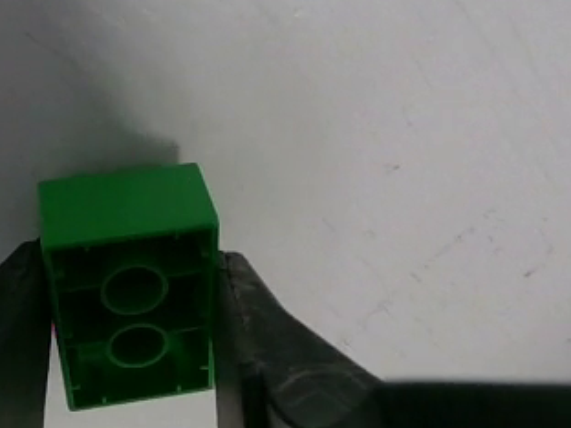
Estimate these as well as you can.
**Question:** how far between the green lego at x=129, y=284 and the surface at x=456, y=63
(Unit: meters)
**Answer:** Somewhere around 0.084 meters.

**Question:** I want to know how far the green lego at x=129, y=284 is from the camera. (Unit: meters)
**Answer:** The camera is 0.133 meters from the green lego at x=129, y=284.

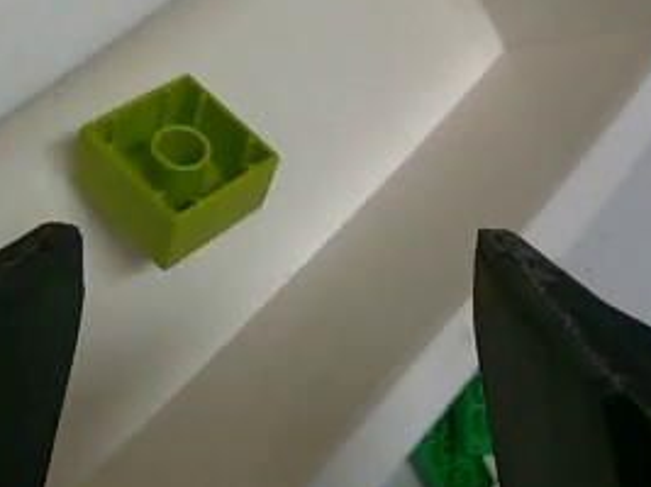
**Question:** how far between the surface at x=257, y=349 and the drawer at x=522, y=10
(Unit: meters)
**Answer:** Somewhere around 0.132 meters.

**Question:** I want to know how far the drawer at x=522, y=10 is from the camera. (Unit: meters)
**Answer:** The camera is 0.286 meters from the drawer at x=522, y=10.

